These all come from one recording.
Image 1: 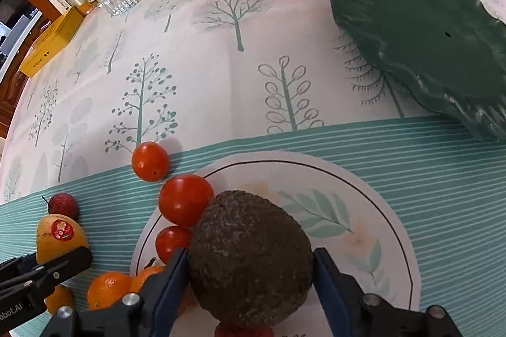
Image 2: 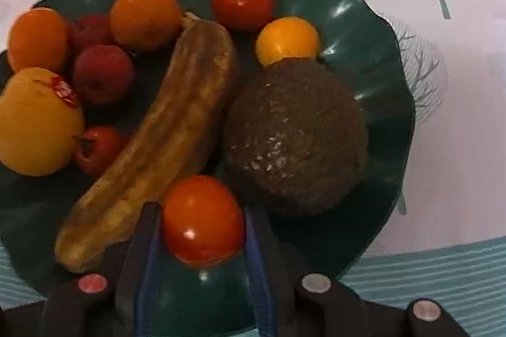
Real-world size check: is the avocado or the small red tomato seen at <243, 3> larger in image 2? The avocado
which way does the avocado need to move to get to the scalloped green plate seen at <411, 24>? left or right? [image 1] Right
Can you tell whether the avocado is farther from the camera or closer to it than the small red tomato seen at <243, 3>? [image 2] Closer
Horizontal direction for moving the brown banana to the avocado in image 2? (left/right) Right
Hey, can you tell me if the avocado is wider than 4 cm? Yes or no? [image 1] Yes
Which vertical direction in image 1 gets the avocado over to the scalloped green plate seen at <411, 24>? Up
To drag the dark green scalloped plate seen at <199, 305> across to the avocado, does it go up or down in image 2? Up
